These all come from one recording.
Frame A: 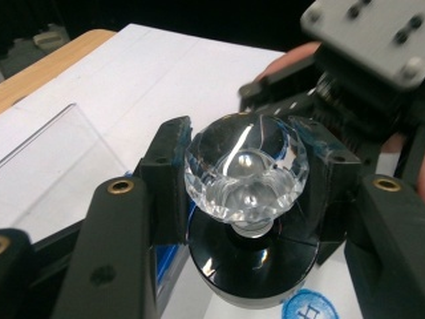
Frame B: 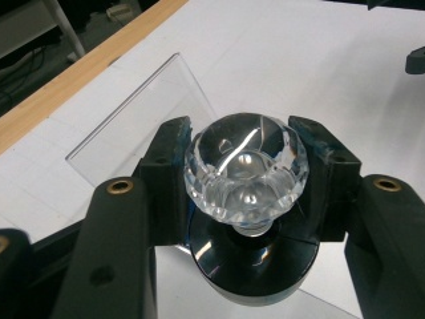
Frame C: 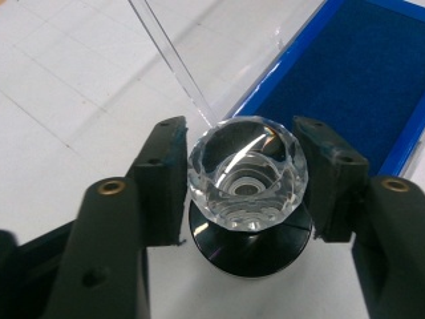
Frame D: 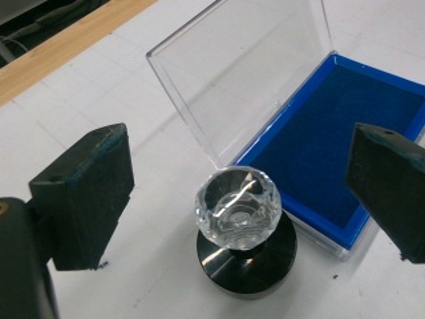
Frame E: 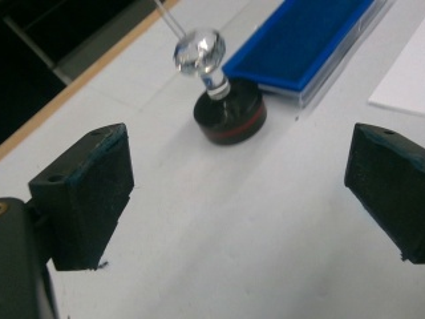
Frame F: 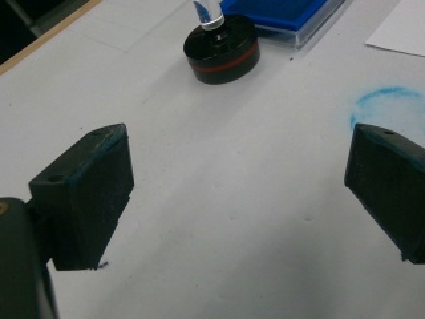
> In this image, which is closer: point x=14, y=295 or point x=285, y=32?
point x=14, y=295
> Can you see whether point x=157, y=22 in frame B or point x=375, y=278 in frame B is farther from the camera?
point x=157, y=22 in frame B
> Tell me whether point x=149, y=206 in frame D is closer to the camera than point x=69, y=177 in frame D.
no
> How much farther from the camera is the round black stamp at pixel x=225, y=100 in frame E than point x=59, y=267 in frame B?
13.8cm
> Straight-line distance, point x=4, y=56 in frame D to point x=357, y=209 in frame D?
163.3cm
